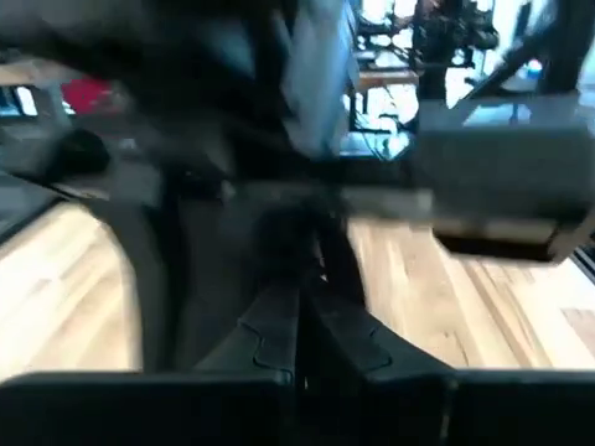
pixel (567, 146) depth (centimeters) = 7.9
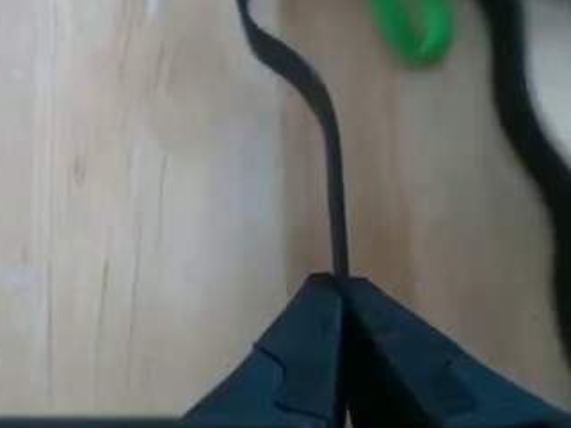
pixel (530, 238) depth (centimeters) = 11.2
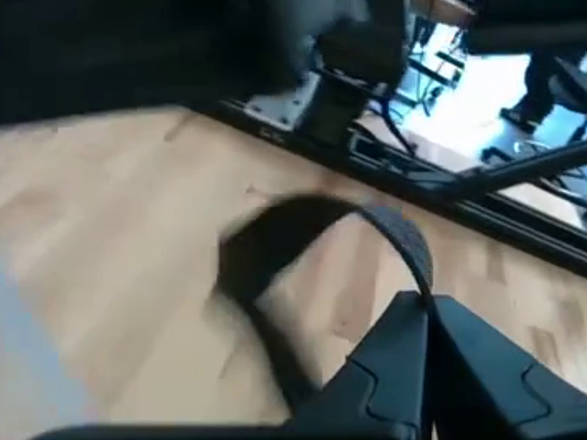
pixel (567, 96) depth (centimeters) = 244.8
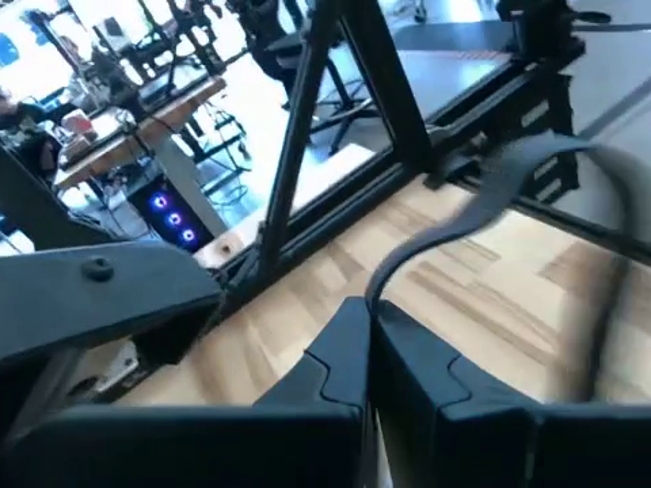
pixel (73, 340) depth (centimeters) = 6.8
